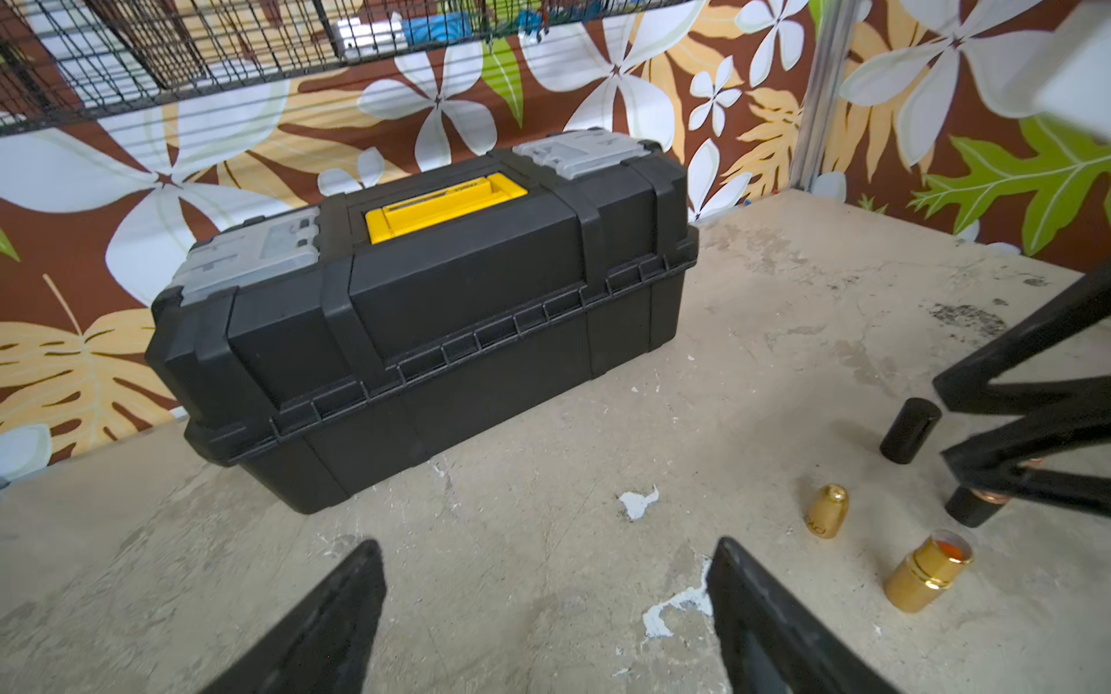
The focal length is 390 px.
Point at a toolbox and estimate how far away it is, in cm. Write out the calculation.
Position in the image: (421, 313)
Edge pixels: (188, 412), (683, 171)
Size in pixels = sqrt((683 - 188)**2 + (412 - 171)**2) = 551 px
Physical size ~ 38.3 cm
Depth = focal length * physical size / size in pixels = 390 * 38.3 / 551 = 27.1 cm
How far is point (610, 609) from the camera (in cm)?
24.6
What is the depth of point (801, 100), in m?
0.650
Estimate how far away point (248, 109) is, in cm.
37.4
